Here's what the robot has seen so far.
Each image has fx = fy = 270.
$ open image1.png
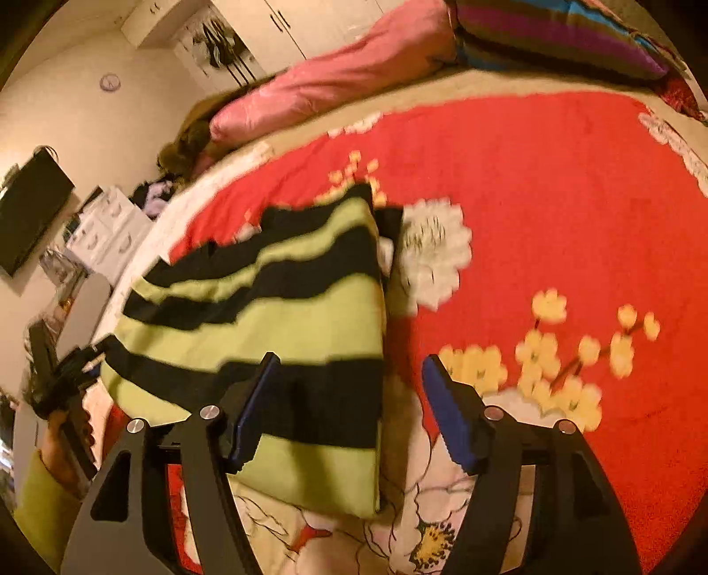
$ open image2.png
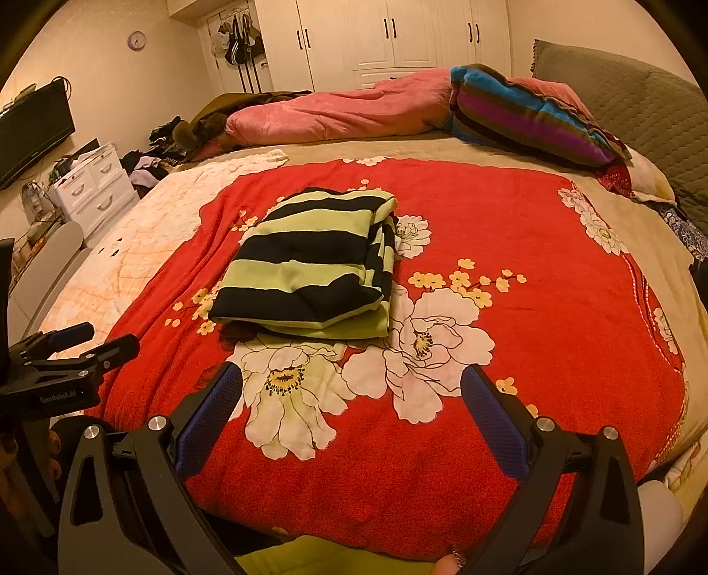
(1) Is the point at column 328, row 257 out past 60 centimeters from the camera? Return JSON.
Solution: {"value": false}
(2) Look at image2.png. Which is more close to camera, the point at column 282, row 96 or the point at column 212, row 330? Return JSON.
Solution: {"value": "point at column 212, row 330"}
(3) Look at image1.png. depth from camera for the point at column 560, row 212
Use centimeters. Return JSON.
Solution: {"value_cm": 15.4}
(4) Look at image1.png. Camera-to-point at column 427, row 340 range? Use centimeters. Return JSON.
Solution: {"value_cm": 15.7}
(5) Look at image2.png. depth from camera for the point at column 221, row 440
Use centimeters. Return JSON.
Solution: {"value_cm": 21.1}
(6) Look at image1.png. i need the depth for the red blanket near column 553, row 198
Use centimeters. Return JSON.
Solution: {"value_cm": 16.3}
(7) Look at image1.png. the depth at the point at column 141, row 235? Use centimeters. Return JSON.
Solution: {"value_cm": 134.6}
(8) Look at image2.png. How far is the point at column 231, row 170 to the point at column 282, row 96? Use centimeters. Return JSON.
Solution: {"value_cm": 55.4}
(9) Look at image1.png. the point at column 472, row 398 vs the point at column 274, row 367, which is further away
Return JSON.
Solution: {"value": "point at column 274, row 367"}
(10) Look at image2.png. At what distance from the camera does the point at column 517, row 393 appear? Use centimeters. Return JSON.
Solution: {"value_cm": 19.9}
